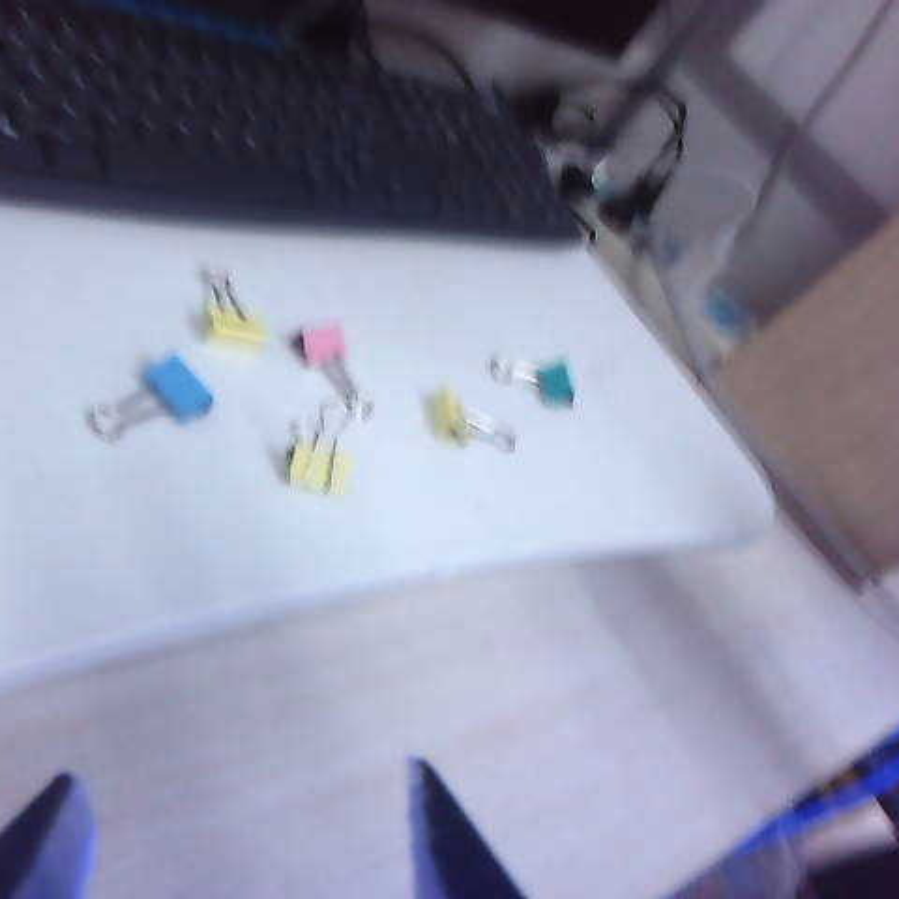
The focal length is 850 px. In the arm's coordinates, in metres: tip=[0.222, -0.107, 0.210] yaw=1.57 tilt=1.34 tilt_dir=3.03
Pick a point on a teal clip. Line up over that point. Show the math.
Teal clip: pixel (551, 381)
Where the gripper would land: below the picture
Error right in the picture ≈ 0.202 m
Error up in the picture ≈ 0.322 m
Picture right, in the arm's axes = (cos(yaw), sin(yaw)) = (cos(1.57), sin(1.57)) = (0.001, 1.000)
Picture up, in the arm's axes = (-sin(yaw), cos(yaw)) = (-1.000, 0.001)
Move = error right × picture right + error up × picture up = 0.202 × (0.001, 1.000) + 0.322 × (-1.000, 0.001) = (-0.322, 0.202) m
New position = tip + move = (0.222, -0.107) + (-0.322, 0.202) = (-0.100, 0.095) m
Length of the move = √((-0.322)² + 0.202²) = 0.380 m
Lined up already (within 0.02 m)? 0.380 ≥ 0.02, so no
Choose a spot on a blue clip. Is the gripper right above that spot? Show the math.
Blue clip: pixel (176, 388)
Where the gripper would land: below the picture
Error right in the picture ≈ 0.004 m
Error up in the picture ≈ 0.208 m
Picture right, in the arm's axes = (cos(yaw), sin(yaw)) = (cos(1.57), sin(1.57)) = (0.001, 1.000)
Picture up, in the arm's axes = (-sin(yaw), cos(yaw)) = (-1.000, 0.001)
Move = error right × picture right + error up × picture up = 0.004 × (0.001, 1.000) + 0.208 × (-1.000, 0.001) = (-0.208, 0.004) m
New position = tip + move = (0.222, -0.107) + (-0.208, 0.004) = (0.014, -0.103) m
Length of the move = √((-0.208)² + 0.004²) = 0.208 m
Lined up (within 0.02 m)? 0.208 ≥ 0.02, so no
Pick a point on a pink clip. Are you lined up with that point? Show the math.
Pink clip: pixel (321, 343)
Where the gripper would land: below the picture
Error right in the picture ≈ 0.063 m
Error up in the picture ≈ 0.271 m
Picture right, in the arm's axes = (cos(yaw), sin(yaw)) = (cos(1.57), sin(1.57)) = (0.001, 1.000)
Picture up, in the arm's axes = (-sin(yaw), cos(yaw)) = (-1.000, 0.001)
Move = error right × picture right + error up × picture up = 0.063 × (0.001, 1.000) + 0.271 × (-1.000, 0.001) = (-0.271, 0.063) m
New position = tip + move = (0.222, -0.107) + (-0.271, 0.063) = (-0.049, -0.044) m
Length of the move = √((-0.271)² + 0.063²) = 0.278 m
Lined up (within 0.02 m)? 0.278 ≥ 0.02, so no
